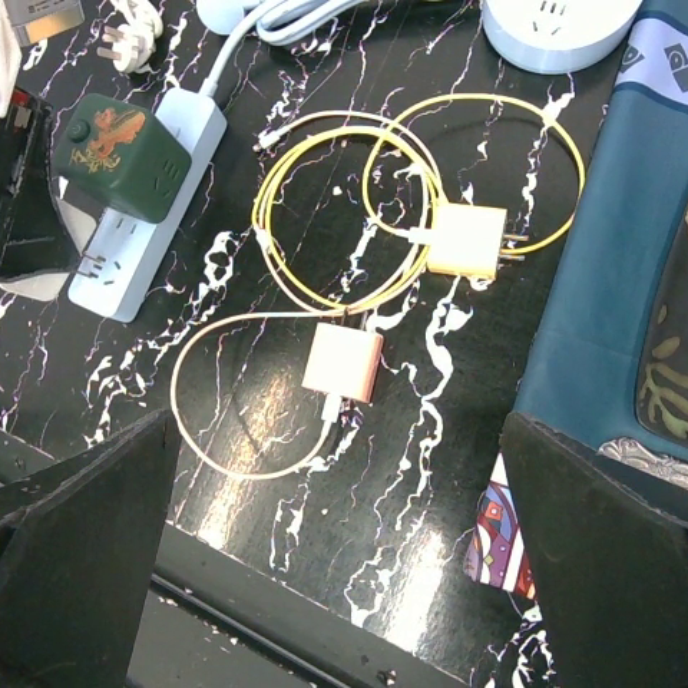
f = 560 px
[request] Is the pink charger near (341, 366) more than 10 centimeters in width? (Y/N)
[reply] N.
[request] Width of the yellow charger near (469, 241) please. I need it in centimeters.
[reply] Approximately 4.3 centimeters.
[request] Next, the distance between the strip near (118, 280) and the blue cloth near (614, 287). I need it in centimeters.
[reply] approx 32.5 centimeters
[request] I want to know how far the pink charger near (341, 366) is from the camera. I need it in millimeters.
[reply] I'd say 346 millimeters.
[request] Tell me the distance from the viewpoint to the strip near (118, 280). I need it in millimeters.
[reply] Roughly 390 millimeters from the viewpoint.
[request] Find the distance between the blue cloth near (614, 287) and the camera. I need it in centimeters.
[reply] 33.6 centimeters.
